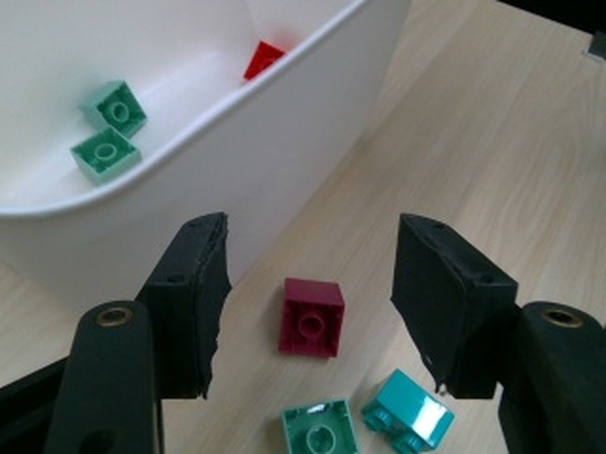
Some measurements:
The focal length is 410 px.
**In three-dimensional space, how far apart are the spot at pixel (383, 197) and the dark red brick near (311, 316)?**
11.0cm

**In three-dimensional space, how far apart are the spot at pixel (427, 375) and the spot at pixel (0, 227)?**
21.2cm

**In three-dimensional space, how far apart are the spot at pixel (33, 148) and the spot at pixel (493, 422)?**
31.6cm

